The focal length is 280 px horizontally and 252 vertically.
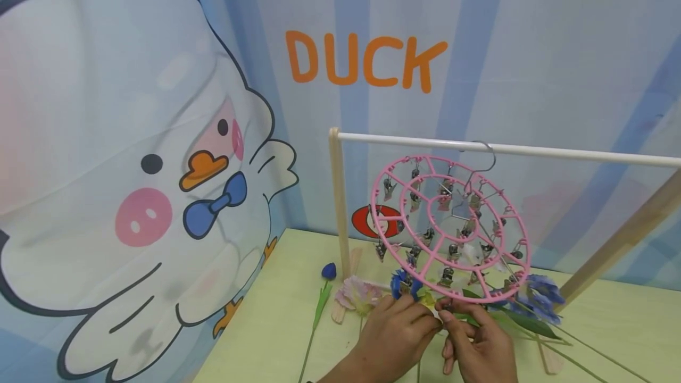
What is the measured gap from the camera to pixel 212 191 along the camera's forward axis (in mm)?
462

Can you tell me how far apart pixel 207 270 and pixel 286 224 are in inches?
13.45

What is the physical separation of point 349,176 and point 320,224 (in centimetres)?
24.6

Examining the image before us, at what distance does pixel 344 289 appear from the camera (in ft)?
2.073

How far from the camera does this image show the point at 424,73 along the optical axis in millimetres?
454

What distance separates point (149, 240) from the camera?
363 millimetres

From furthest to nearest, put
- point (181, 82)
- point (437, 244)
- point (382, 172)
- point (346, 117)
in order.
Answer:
1. point (346, 117)
2. point (382, 172)
3. point (437, 244)
4. point (181, 82)

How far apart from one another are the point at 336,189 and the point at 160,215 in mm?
259

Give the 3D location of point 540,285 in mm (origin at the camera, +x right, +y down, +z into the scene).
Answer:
(343, 179, 475)

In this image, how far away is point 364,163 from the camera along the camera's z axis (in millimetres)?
615

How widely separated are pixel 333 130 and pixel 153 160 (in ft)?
0.791

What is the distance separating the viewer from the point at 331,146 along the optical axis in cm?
40.7

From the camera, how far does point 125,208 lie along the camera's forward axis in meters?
0.325

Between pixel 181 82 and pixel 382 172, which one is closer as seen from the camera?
pixel 181 82

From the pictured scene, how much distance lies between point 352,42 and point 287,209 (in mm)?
503

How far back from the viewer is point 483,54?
423 mm

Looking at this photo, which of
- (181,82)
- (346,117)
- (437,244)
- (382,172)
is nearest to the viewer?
(181,82)

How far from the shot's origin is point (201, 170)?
0.428m

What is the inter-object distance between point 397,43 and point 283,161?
376 mm

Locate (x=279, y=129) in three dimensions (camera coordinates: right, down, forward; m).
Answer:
(-0.139, -0.154, 0.616)

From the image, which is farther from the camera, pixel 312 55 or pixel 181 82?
pixel 312 55

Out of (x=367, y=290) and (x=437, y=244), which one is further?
(x=367, y=290)

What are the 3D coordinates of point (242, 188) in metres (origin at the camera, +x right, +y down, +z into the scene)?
(-0.193, -0.007, 0.537)
